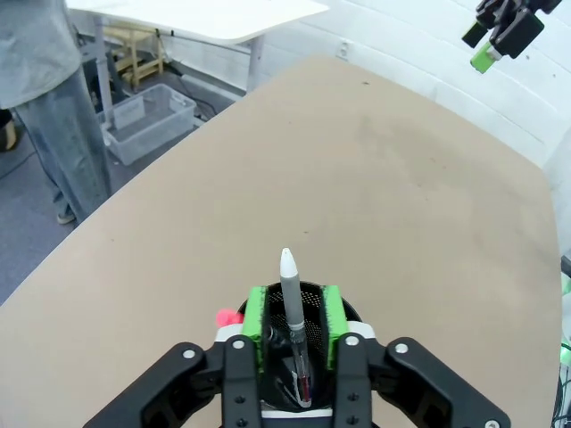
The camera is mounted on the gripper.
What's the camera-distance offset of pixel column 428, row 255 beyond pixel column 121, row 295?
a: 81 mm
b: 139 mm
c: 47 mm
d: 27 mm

a: 81 mm

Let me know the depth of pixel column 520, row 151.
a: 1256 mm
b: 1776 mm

a: 1256 mm

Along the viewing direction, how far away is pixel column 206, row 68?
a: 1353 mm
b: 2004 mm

b: 2004 mm

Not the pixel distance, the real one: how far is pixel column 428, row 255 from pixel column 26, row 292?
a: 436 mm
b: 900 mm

a: 436 mm

